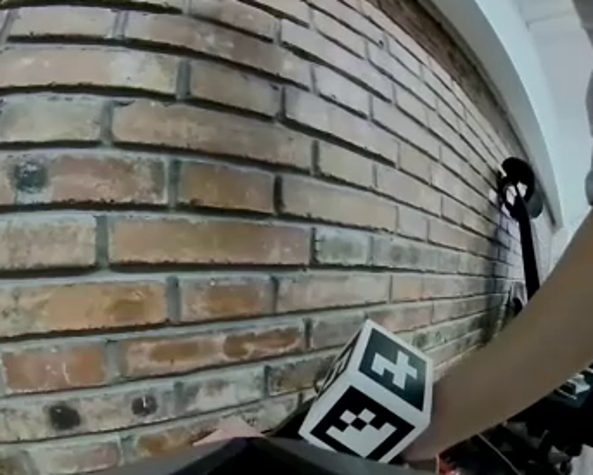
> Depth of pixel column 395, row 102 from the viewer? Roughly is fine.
0.48 m
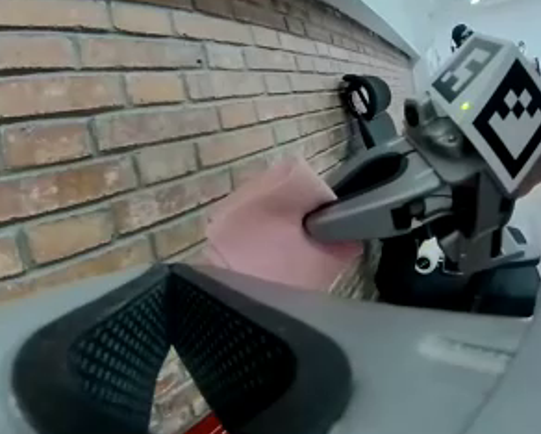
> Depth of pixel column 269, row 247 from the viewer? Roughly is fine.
0.23 m
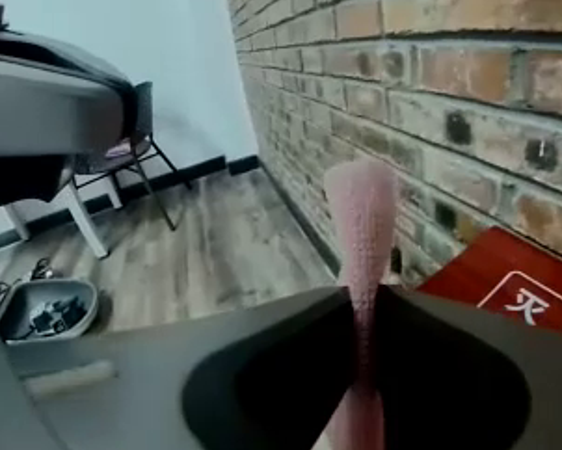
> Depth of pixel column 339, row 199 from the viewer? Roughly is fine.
0.11 m
